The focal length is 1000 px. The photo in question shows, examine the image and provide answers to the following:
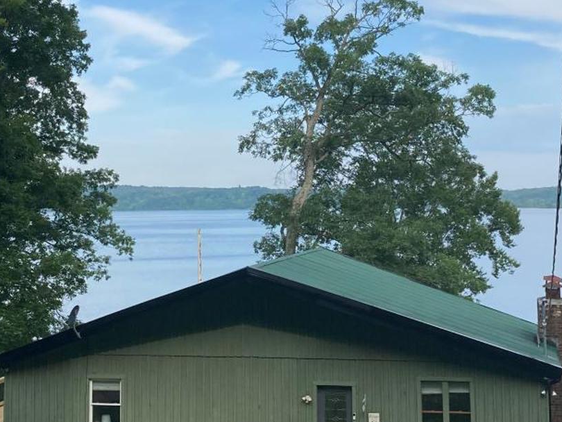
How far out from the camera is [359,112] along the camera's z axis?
4302cm

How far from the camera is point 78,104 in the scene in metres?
35.9

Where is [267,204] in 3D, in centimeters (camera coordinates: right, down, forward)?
(-60, -33, 4421)

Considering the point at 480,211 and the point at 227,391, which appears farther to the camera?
the point at 480,211

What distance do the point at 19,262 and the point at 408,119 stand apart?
17.4m

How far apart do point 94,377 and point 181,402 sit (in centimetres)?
204

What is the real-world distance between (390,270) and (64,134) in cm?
1402

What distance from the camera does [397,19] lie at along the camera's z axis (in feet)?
141

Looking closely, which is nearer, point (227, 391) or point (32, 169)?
point (227, 391)

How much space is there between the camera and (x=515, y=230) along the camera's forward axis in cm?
4313

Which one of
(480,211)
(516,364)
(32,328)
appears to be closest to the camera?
(516,364)

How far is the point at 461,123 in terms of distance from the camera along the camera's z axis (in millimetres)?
42094

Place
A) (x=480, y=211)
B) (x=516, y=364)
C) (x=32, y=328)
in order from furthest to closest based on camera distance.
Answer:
(x=480, y=211) → (x=32, y=328) → (x=516, y=364)

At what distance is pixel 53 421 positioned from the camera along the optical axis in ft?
75.2

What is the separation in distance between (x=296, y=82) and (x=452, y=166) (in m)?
7.62

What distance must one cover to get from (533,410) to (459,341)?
6.99ft

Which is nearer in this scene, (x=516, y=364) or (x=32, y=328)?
(x=516, y=364)

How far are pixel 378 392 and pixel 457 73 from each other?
23030mm

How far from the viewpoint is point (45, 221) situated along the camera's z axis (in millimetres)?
34104

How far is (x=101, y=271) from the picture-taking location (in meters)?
35.5

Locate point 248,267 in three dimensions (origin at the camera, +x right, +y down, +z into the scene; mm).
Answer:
(-690, 1173, 21624)

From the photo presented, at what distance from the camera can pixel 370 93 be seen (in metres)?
42.4

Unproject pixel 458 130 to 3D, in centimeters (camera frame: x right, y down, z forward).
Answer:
(748, -343, 4219)
